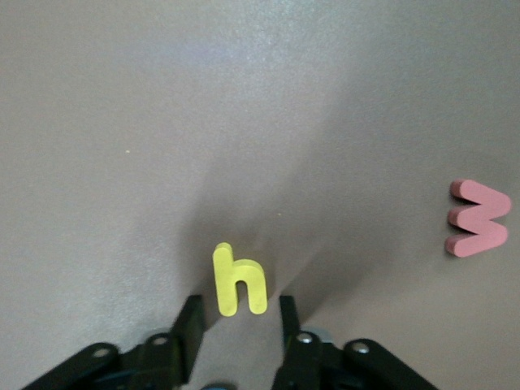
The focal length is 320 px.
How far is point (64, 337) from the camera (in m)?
0.160
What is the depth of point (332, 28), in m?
0.141
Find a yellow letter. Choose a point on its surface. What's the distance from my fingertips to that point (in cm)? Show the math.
Where the fingertips would meet: at (241, 310), depth ≈ 16.4 cm
Yellow letter: at (230, 271), depth ≈ 14.6 cm
Forward = object depth − fingertip depth = 14.6 − 16.4 = -1.8 cm
Right of the fingertips ≈ -0.4 cm
Down from the fingertips ≈ -2.5 cm
Distance = √(forward² + right² + down²) = √((-1.8)² + (-0.4)² + (-2.5)²) = 3.1 cm
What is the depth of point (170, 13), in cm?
14.1
